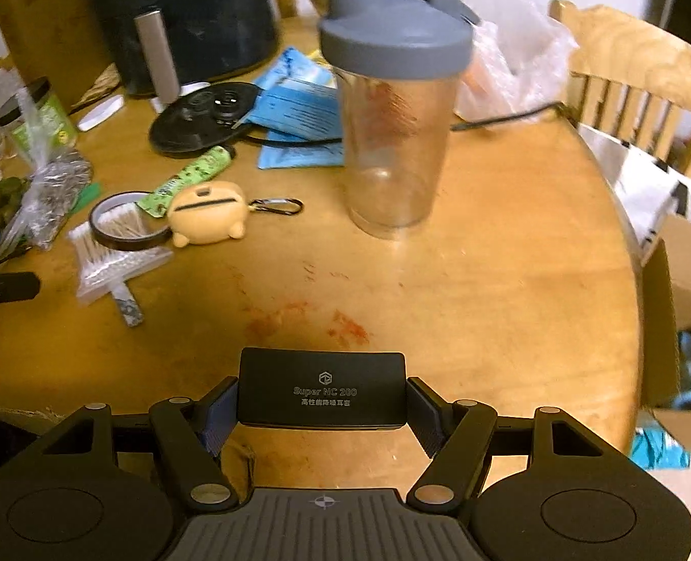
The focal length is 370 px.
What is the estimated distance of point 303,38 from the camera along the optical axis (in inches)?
21.15

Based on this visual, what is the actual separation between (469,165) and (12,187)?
54.8 cm

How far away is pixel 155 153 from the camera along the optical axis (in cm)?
39.1

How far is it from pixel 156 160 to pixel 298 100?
17.4 centimetres

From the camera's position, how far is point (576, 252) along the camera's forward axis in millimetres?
295

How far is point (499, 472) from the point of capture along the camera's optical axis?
0.19 metres

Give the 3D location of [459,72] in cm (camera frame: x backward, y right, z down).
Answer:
(-18.1, 6.4, -11.4)

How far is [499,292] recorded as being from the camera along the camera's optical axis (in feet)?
0.91

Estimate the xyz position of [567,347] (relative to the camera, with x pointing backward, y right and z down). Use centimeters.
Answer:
(-24.9, 16.7, 4.8)

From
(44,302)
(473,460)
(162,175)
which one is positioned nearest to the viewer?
(473,460)

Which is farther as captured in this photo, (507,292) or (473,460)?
(507,292)

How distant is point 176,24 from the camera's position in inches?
14.71

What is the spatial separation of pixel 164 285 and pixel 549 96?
15.61 inches

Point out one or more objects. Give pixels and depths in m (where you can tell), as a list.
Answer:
- tan case [205,213]: 0.284 m
- dark fryer [185,5]: 0.354 m
- clear shaker [391,107]
- tape ring [126,226]
- flat black box [322,389]: 0.119 m
- wooden table [480,285]: 0.280 m

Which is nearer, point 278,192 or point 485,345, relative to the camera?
point 485,345

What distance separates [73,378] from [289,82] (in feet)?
1.16

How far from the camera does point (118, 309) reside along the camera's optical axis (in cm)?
28.1

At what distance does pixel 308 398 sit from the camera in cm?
11.7
